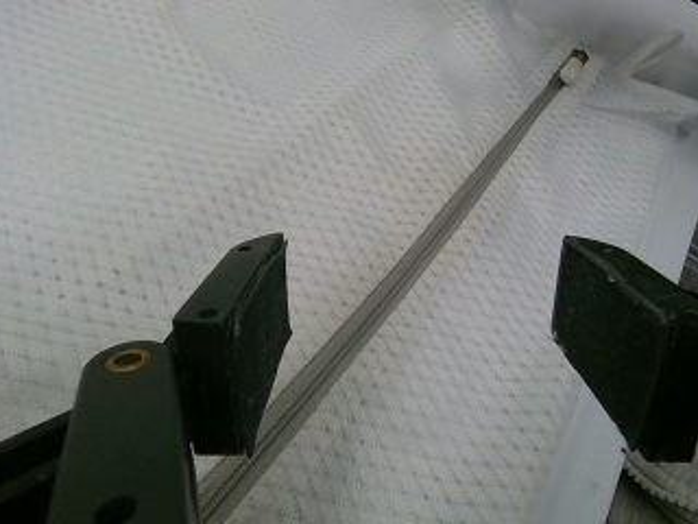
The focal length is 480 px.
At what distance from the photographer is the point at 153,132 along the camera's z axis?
20.3cm

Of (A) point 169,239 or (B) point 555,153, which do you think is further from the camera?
(B) point 555,153

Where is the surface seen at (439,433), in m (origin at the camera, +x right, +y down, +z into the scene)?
(0.031, 0.059, 0.162)

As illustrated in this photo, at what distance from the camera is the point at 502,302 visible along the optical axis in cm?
19.4

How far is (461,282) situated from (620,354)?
0.117 m

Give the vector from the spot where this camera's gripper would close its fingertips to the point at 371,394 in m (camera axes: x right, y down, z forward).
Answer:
(-0.008, 0.044, 0.054)

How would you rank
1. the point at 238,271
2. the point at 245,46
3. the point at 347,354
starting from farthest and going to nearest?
the point at 245,46
the point at 347,354
the point at 238,271

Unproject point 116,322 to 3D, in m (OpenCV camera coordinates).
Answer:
(-0.077, 0.020, 0.160)

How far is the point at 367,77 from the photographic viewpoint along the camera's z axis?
25.0 centimetres

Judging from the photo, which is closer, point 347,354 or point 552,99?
point 347,354

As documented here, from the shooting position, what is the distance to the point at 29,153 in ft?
0.612

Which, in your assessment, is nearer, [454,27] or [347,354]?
[347,354]

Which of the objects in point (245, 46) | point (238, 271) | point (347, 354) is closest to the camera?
point (238, 271)

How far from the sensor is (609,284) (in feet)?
0.268

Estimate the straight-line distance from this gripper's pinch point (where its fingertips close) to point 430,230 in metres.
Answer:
0.099

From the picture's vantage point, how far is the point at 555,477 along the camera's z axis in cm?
16.1

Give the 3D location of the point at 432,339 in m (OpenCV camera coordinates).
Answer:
(0.032, 0.030, 0.180)

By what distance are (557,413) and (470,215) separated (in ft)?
0.301

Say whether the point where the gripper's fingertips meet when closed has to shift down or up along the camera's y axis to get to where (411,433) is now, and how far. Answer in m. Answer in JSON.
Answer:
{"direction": "down", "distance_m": 0.056}

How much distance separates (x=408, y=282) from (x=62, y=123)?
6.07 inches

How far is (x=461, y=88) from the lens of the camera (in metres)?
0.260

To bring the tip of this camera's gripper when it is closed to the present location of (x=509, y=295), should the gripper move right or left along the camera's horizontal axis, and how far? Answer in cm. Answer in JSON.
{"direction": "right", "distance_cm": 5.2}

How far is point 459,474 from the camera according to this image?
0.512 feet

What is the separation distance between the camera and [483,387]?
17.4 cm

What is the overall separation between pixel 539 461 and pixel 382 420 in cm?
5.9

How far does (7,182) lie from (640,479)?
0.265m

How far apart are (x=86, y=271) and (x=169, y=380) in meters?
0.122
